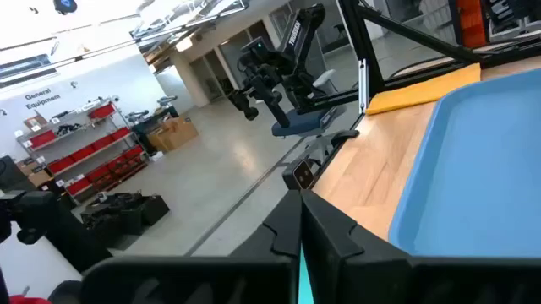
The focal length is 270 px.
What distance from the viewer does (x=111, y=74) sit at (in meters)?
4.71

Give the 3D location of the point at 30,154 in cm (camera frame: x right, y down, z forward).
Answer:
(-353.3, 1.7, 394.2)

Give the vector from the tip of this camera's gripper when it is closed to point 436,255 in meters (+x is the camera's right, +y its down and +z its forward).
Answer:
(0.149, 0.081, 0.154)

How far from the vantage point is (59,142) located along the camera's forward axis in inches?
164.02

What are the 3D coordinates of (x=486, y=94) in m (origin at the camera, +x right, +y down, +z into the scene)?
(0.384, -0.106, 0.484)

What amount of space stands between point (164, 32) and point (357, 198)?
5.46 m

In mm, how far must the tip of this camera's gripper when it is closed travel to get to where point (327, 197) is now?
338

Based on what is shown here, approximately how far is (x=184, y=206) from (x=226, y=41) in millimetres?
3462

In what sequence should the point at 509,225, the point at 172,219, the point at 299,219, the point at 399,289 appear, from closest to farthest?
the point at 399,289 < the point at 299,219 < the point at 509,225 < the point at 172,219

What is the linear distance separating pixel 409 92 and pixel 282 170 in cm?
205.8

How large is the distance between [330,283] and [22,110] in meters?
5.38

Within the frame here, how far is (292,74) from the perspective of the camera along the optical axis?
2.792 ft

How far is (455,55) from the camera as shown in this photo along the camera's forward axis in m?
0.61

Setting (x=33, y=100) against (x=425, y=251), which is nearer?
(x=425, y=251)

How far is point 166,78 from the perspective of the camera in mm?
5263

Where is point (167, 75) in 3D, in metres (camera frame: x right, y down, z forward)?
(-2.027, -1.502, 5.265)

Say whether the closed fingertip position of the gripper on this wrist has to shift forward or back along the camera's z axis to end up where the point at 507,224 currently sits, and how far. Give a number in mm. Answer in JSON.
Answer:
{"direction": "forward", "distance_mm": 145}

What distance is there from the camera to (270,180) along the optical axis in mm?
2580

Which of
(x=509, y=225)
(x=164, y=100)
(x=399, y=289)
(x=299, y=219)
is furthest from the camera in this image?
(x=164, y=100)

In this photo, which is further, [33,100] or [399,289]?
[33,100]

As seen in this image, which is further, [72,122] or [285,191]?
[72,122]

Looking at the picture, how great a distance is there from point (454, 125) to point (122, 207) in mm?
3192

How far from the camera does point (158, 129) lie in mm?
4984

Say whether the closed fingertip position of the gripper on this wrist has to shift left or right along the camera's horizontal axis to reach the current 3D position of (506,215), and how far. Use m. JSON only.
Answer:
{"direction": "right", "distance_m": 0.217}

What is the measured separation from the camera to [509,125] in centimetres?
38.2

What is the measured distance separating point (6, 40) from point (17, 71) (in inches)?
17.74

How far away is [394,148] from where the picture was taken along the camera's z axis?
47.1 cm
